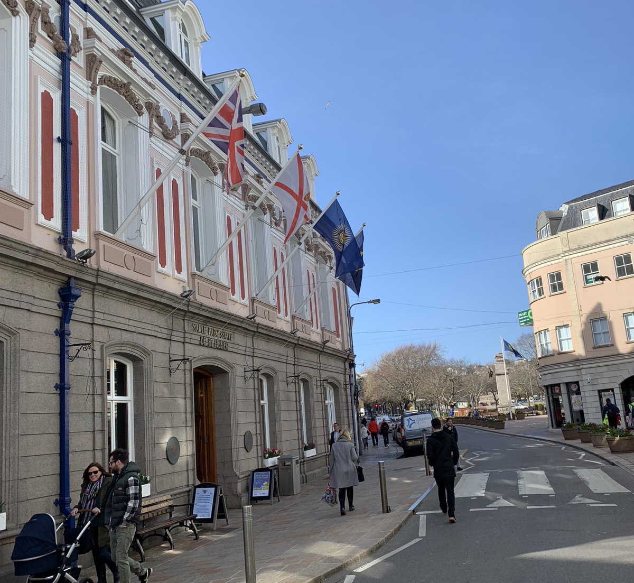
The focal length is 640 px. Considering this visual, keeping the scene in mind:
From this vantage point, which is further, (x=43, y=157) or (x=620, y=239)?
(x=620, y=239)

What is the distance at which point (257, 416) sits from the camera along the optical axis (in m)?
17.9

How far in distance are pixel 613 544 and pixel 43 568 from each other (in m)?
7.00

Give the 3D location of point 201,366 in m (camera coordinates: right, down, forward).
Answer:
(-2.76, 1.78, 15.27)

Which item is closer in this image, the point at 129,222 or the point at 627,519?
the point at 627,519

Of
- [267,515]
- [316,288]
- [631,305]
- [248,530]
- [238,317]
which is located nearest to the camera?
[248,530]

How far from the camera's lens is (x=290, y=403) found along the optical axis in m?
21.0

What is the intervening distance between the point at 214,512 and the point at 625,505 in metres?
7.54

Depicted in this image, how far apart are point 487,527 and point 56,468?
671 cm

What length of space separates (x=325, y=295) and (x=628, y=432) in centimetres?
1355

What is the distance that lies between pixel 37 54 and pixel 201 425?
9.50m

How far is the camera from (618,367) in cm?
3572

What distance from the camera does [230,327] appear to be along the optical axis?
54.9ft

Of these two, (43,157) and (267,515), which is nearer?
(43,157)

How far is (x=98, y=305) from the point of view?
11016 millimetres

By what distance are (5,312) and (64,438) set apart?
7.02 ft

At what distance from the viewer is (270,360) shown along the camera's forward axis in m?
19.6

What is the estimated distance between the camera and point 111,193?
12828mm

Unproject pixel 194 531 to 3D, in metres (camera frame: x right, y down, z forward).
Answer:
(-2.25, 4.42, 11.75)

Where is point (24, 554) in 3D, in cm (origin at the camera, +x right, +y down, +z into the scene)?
(-318, 286, 695)

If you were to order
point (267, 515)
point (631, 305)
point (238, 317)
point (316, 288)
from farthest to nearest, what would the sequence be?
1. point (631, 305)
2. point (316, 288)
3. point (238, 317)
4. point (267, 515)

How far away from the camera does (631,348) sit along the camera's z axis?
117ft

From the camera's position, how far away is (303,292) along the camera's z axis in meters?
25.2
